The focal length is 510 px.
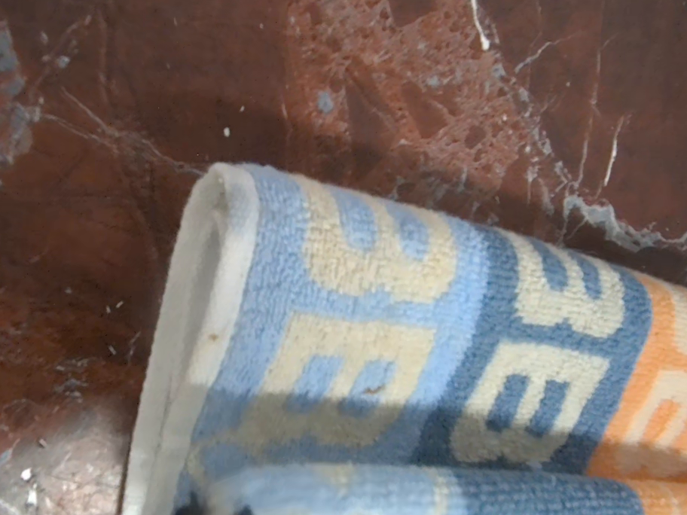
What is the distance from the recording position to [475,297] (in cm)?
12.9

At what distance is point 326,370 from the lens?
0.113 m

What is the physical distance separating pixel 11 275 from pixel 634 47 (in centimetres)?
19.2

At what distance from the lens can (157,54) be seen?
4.20 inches

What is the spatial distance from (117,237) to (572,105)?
0.462 feet

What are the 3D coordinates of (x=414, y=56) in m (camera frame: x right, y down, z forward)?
(0.017, -0.050, 0.143)

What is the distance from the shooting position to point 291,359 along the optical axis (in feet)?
0.349

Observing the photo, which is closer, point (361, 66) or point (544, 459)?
point (361, 66)

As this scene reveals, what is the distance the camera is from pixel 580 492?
14.8 cm

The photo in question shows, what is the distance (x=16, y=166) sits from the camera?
0.094 meters

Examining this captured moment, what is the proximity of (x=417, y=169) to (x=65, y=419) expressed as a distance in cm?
11.0

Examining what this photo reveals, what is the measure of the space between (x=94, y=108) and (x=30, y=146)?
0.016 meters

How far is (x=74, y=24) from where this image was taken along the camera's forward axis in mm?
96

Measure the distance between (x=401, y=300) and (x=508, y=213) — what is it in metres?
0.066

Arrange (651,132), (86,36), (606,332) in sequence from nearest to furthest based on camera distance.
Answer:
(86,36) < (606,332) < (651,132)

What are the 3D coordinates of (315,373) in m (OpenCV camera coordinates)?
(-0.007, 0.023, 0.111)

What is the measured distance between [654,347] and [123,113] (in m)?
0.156

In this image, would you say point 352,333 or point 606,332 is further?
point 606,332

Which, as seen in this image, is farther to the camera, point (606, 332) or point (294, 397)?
point (606, 332)

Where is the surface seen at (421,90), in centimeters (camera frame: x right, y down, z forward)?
(1.9, -4.2, 14.6)

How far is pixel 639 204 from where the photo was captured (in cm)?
19.9

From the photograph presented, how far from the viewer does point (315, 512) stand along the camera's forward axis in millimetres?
98

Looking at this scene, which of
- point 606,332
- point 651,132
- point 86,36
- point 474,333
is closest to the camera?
point 86,36
